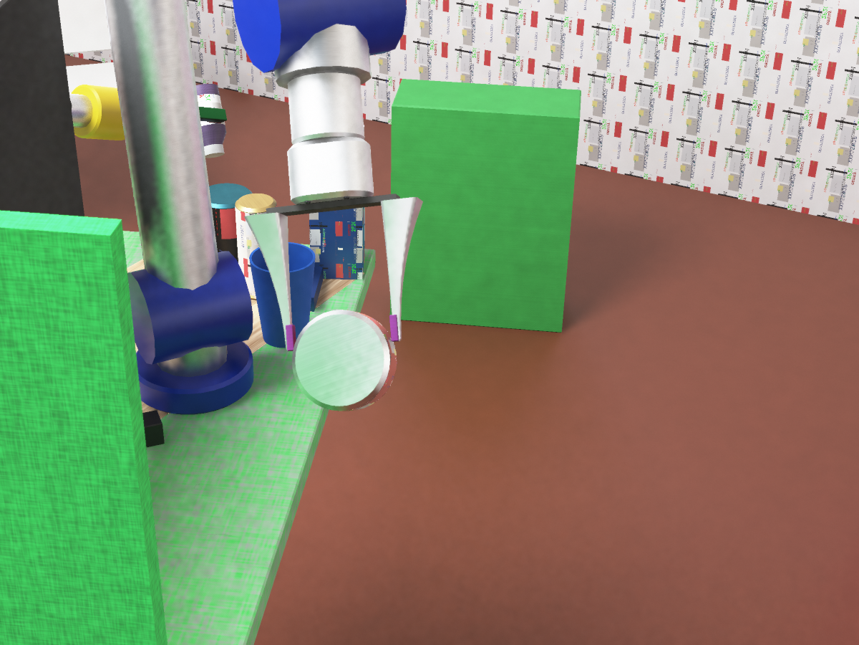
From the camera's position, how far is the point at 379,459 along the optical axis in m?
3.00

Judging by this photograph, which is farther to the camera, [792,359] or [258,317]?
[792,359]

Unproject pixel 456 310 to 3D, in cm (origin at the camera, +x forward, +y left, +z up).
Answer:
(348.7, -7.1, 3.1)

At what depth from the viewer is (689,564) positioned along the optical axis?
2.71m

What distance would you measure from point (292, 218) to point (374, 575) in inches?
63.89

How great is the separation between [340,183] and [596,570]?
5.735 ft

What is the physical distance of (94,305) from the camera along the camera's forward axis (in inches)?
29.46

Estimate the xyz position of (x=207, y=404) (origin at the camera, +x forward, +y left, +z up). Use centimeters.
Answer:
(151.3, 25.4, -9.4)

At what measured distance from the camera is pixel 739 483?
2.95m

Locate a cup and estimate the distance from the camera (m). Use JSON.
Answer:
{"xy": [298, 289], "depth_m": 1.601}

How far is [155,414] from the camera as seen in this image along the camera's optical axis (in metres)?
1.47

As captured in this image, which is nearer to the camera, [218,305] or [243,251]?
[218,305]

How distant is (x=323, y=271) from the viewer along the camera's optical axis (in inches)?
70.60

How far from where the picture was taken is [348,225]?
175.8cm

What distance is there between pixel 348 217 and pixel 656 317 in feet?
6.43

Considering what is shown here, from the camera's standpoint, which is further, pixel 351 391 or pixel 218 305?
pixel 218 305

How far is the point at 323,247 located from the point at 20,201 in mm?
549

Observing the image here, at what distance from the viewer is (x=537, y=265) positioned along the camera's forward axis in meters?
3.39
